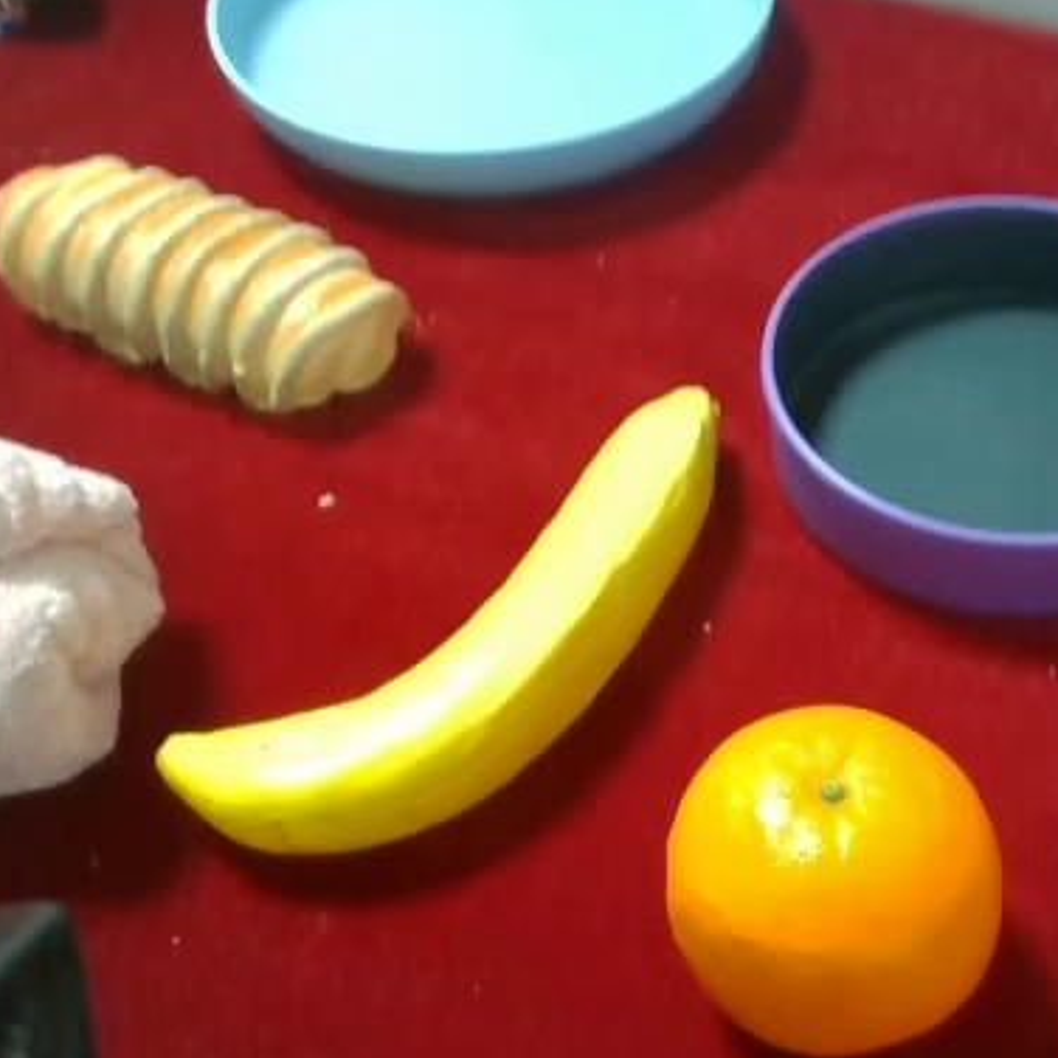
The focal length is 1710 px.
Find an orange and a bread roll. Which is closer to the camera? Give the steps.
Orange: pixel (834, 848), depth ≈ 35.9 cm
Bread roll: pixel (195, 279), depth ≈ 52.7 cm
Comparison: 35.9 < 52.7
Closer to the camera: orange
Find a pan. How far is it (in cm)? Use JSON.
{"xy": [1014, 384], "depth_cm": 53.6}
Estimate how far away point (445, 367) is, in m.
0.553
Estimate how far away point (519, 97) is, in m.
0.638
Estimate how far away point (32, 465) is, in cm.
42.3
